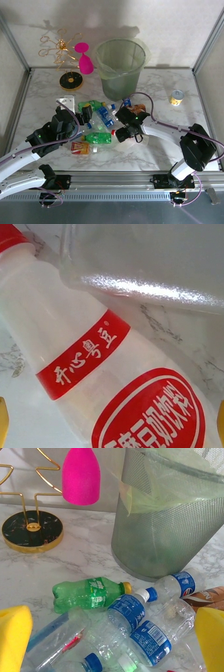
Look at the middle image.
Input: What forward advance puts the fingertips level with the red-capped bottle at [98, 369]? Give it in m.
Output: 0.007
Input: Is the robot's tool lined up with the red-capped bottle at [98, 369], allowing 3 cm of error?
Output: yes
